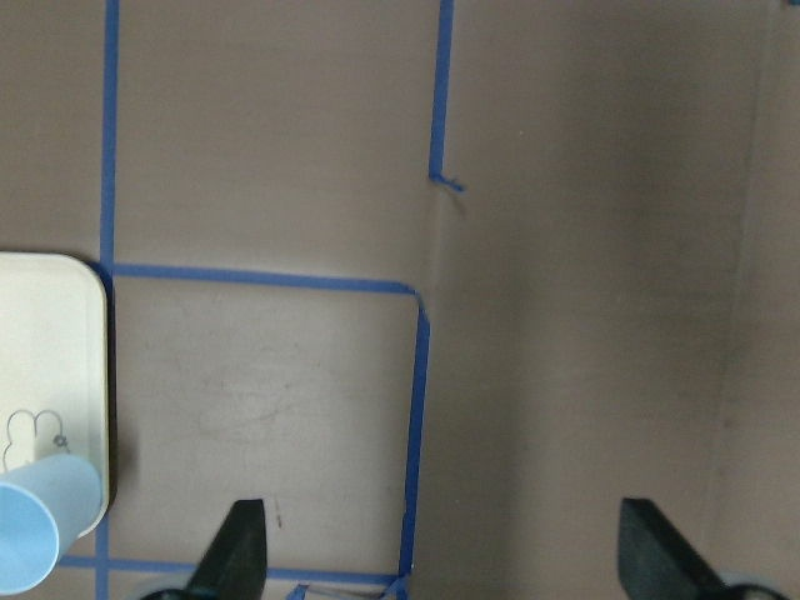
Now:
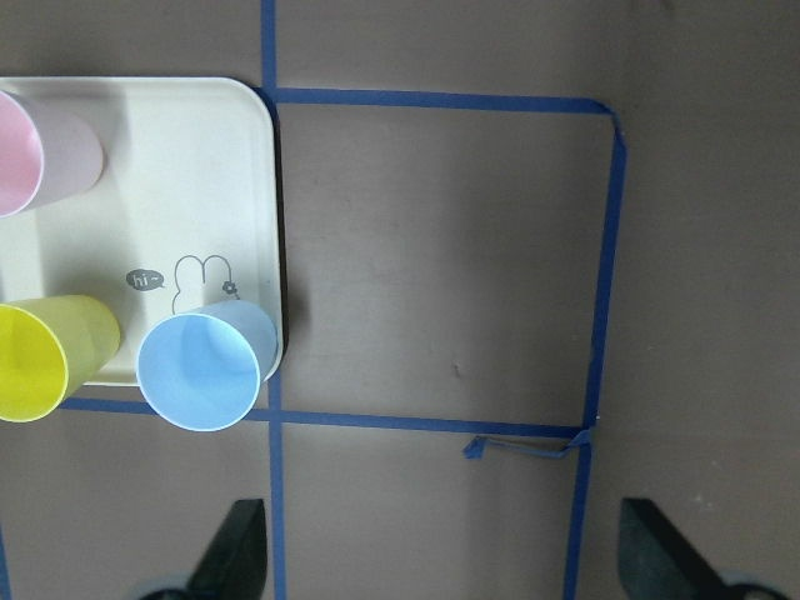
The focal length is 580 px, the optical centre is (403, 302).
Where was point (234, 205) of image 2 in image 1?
[68, 364]
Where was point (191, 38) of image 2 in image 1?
[35, 215]
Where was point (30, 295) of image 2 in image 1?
out of view
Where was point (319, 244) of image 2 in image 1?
[149, 401]
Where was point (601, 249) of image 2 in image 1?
[410, 411]
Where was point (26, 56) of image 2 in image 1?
out of view
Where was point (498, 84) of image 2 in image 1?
[315, 267]
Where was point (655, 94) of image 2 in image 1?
[451, 280]
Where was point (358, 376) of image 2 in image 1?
[184, 527]
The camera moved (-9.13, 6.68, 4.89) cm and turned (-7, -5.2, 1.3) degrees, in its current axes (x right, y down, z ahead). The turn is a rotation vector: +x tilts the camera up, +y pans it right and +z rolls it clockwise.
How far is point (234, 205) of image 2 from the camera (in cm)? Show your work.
Match in image 1: (68, 364)
Lens distortion: small
Corrected for the turn = (68, 364) rotated by (7, 5.2, -1.3) degrees = (137, 298)
Shift in x = 137 - 234 = -97 px
Pixels from centre = 137 - 403 = -266 px
Depth = (focal length · move right - pixels from centre · move ahead) / shift = (580 · (-9.13) - (-266) · 4.89) / (-97) = (-5295.4 - (-1300.74)) / (-97) = -3994.66 / (-97) = 41.2 cm
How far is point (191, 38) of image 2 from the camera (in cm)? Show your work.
Match in image 1: (35, 215)
Lens distortion: small
Corrected for the turn = (35, 215) rotated by (7, 5.2, -1.3) degrees = (95, 155)
Shift in y = 155 - 38 = 117 px
Pixels from centre = 155 - 302 = -147 px
Depth = (focal length · move down - pixels from centre · move ahead) / shift = (580 · 6.68 - (-147) · 4.89) / 117 = (3874.4 - (-718.83)) / 117 = 4593.23 / 117 = 39.3 cm
